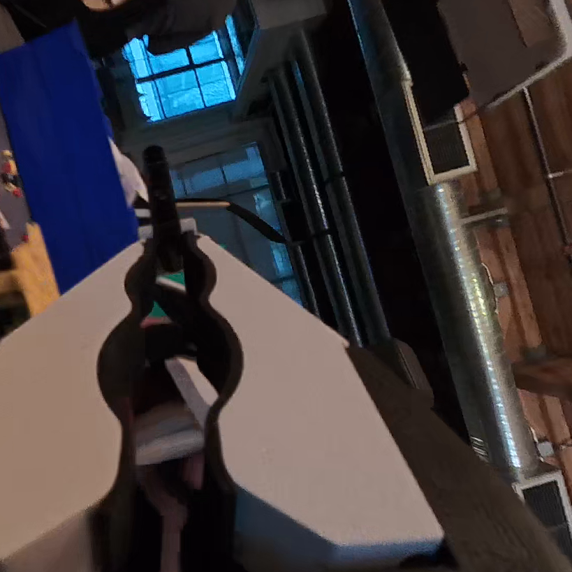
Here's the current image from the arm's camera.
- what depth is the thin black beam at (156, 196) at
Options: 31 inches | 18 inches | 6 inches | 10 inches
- 6 inches
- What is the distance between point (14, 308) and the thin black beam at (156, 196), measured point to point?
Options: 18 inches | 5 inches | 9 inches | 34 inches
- 5 inches
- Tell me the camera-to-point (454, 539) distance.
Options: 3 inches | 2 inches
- 3 inches
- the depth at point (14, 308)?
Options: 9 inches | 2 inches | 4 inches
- 9 inches
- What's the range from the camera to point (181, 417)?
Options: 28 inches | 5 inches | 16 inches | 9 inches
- 9 inches
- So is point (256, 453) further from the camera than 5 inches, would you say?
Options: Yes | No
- No
